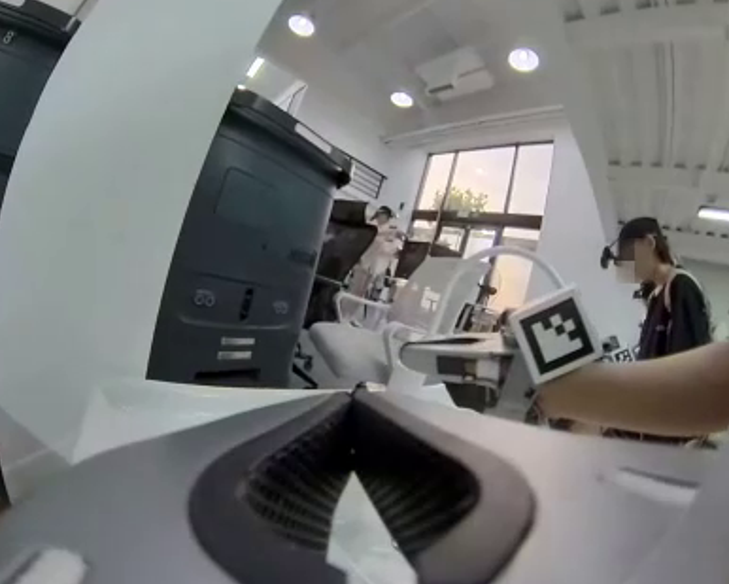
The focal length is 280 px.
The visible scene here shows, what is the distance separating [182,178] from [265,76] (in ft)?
20.314

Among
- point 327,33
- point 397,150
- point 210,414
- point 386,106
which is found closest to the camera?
point 210,414

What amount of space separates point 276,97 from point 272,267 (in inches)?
231.42

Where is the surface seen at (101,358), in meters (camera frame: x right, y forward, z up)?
(-0.314, 0.264, -0.090)

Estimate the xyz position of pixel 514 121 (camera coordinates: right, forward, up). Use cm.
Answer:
(300.1, 464.5, 323.3)

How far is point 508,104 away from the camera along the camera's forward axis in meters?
4.432

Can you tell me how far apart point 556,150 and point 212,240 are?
6.044 metres

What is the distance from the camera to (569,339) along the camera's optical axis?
0.699ft

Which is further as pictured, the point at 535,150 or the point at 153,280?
the point at 535,150

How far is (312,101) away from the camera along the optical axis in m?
5.159

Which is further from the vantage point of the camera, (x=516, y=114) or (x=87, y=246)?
(x=516, y=114)

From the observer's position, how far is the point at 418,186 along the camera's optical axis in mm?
6603

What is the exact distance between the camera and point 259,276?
27.79 inches

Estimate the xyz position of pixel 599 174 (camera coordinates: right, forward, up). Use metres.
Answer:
(2.529, 2.407, 1.163)

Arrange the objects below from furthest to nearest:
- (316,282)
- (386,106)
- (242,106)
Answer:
(386,106) > (316,282) > (242,106)

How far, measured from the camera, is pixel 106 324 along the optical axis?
26.2cm

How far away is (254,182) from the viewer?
0.614 meters

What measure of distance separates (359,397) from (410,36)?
5914 millimetres

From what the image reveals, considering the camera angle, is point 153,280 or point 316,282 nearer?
point 153,280

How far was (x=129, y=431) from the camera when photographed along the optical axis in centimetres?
22.9

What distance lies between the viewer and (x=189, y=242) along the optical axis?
54.2 centimetres

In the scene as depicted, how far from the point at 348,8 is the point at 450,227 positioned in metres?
4.769

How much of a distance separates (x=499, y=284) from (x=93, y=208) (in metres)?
5.647
